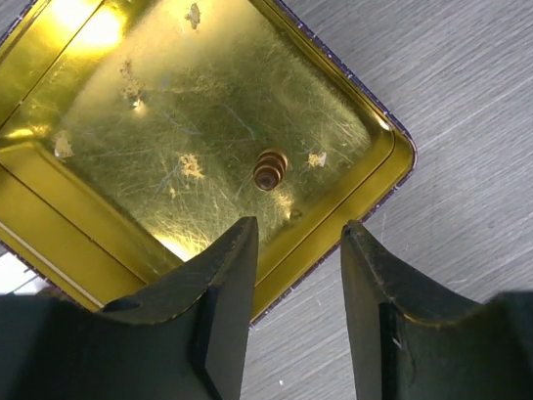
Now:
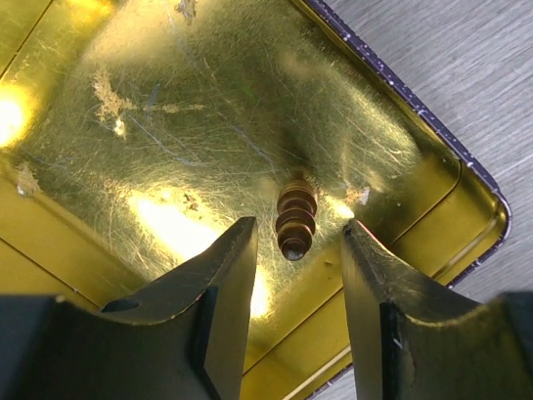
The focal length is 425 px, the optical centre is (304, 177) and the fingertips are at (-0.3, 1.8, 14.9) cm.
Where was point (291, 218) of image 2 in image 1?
[266, 164]
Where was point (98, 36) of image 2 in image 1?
[126, 36]
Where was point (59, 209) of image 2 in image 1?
[85, 169]
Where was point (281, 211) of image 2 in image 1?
[258, 163]
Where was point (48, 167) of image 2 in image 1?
[80, 135]
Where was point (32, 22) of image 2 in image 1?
[78, 26]
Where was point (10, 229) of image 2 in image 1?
[44, 186]
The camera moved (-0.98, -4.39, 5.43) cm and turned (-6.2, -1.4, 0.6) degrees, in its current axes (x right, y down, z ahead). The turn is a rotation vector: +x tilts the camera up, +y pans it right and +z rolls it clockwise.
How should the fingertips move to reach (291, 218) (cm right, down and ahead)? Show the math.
Same point in image 1: (266, 164)
Lens distortion: small
Without the rotation = (266, 164) rotated by (6.2, 1.4, -0.6) degrees = (276, 118)
Parallax in y = 118 − 218 = -100 px
Pixels from centre = 118 − 177 = -59 px
Depth = (focal length × move down − pixels from centre × move ahead) ÷ parallax = (425 × (-4.39) − (-59) × 5.43) ÷ (-100) = (-1865.75 − (-320.37)) ÷ (-100) = -1545.38 ÷ (-100) = 15.5 cm
Right of the camera = (x − centre x) × depth ÷ focal length = (291 − 304) × 15.5 ÷ 425 = -0.5 cm
Down from the camera = (y − centre y) × depth ÷ focal length = (218 − 177) × 15.5 ÷ 425 = 1.5 cm
From the fingertips = (right, down, depth) − fingertips = (-0.5, 1.5, 15.5) − (-0.3, 1.8, 14.9) = (-0.2, -0.3, 0.6) cm
Would closing now pinch that exact spot? maybe
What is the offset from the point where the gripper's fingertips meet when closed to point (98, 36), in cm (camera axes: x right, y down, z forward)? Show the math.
Same point in image 1: (126, 36)
Lens distortion: small
Without the rotation = (126, 36) rotated by (6.2, 1.4, -0.6) degrees = (129, -13)
Parallax in y = -13 − 36 = -49 px
Pixels from centre = -13 − 177 = -190 px
Depth = (focal length × move down − pixels from centre × move ahead) ÷ parallax = (425 × (-4.39) − (-190) × 5.43) ÷ (-49) = (-1865.75 − (-1031.7)) ÷ (-49) = -834.05 ÷ (-49) = 17.0 cm
Right of the camera = (x − centre x) × depth ÷ focal length = (98 − 304) × 17.0 ÷ 425 = -8.2 cm
Down from the camera = (y − centre y) × depth ÷ focal length = (36 − 177) × 17.0 ÷ 425 = -5.6 cm
From the fingertips = (right, down, depth) − fingertips = (-8.2, -5.6, 17.0) − (-0.3, 1.8, 14.9) = (-7.9, -7.4, 2.1) cm
Would closing now pinch that exact spot? no
